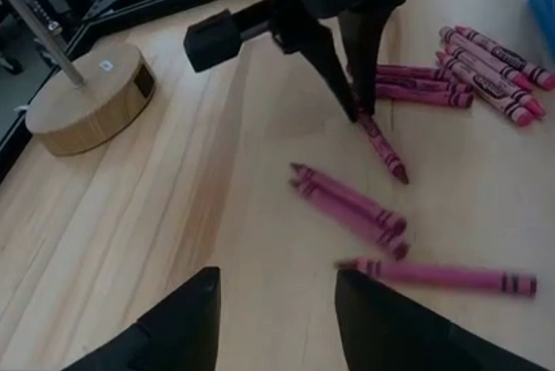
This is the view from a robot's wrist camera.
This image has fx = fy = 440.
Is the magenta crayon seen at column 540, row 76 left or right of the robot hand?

Right

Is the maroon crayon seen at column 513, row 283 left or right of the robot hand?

Right

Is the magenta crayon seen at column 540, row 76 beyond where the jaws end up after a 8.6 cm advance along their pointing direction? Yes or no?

Yes

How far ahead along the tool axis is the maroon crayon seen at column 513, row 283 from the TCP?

Approx. 80 mm

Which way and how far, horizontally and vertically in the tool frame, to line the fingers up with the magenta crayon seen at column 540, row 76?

Right by 168 mm / up by 45 mm

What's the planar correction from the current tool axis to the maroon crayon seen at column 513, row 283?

Right by 114 mm / down by 42 mm

